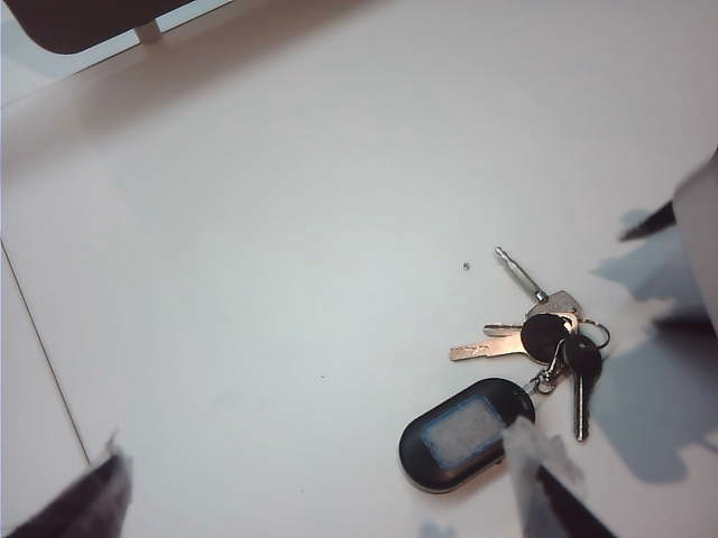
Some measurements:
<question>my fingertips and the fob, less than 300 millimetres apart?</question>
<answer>yes</answer>
